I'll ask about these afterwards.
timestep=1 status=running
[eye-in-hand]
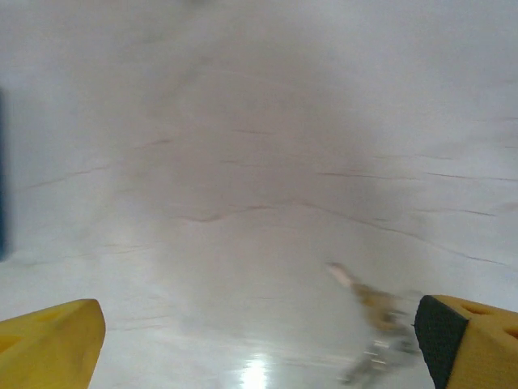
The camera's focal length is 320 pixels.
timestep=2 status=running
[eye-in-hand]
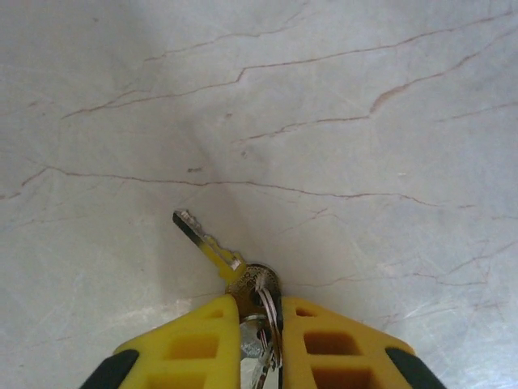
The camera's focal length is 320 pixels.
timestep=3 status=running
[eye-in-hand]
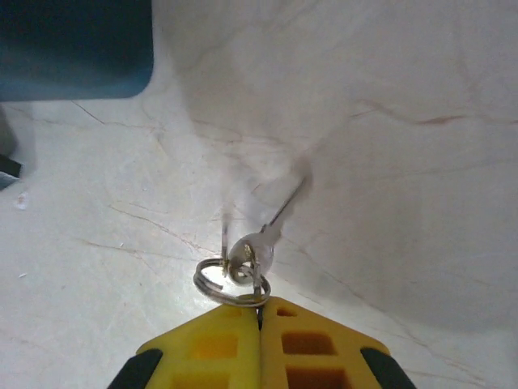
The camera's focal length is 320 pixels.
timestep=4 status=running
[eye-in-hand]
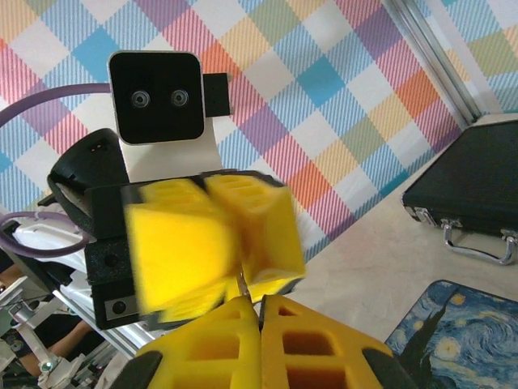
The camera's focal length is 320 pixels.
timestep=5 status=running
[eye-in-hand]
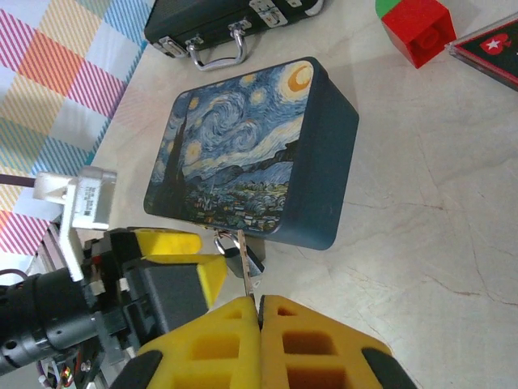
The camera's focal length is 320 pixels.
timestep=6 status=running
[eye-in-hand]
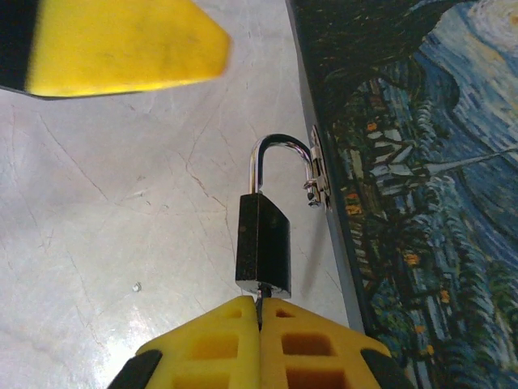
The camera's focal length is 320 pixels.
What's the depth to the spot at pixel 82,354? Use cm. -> 15.6 cm
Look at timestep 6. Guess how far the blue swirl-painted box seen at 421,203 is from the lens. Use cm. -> 7.7 cm
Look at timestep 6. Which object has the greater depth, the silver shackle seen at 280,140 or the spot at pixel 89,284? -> the spot at pixel 89,284
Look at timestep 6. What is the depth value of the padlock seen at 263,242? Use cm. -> 9.1 cm
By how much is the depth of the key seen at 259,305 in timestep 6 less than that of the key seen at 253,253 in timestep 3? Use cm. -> 2.5 cm
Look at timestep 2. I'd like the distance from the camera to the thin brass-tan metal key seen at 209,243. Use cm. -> 9.1 cm
